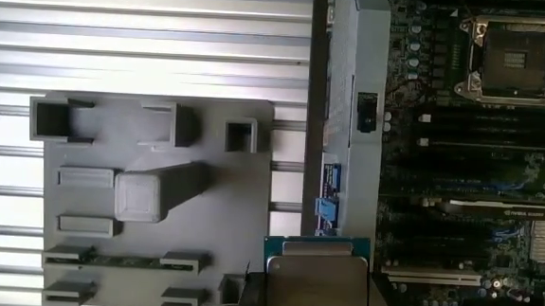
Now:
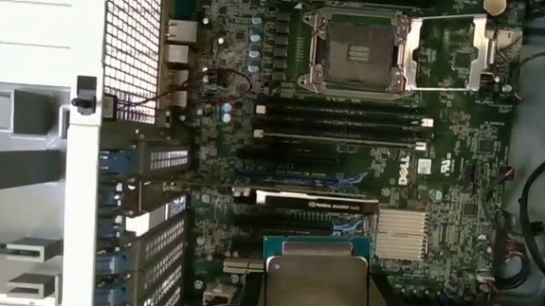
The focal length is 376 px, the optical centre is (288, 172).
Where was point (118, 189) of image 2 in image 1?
hidden
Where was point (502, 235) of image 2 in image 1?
out of view
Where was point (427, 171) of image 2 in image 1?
out of view
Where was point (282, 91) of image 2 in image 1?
[439, 99]
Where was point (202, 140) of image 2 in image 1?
hidden
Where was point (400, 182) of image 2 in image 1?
out of view
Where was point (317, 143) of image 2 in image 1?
[473, 150]
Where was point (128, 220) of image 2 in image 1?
hidden
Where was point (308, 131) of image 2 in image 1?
[465, 138]
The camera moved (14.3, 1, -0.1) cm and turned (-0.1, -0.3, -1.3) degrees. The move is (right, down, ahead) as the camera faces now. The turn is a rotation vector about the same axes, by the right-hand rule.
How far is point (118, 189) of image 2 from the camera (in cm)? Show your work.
Same point in image 1: hidden, so can't triangulate
Depth ≈ 23.0 cm
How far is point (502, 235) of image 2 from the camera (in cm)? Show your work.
Same point in image 1: out of view, so can't triangulate
Depth ≈ 33.8 cm
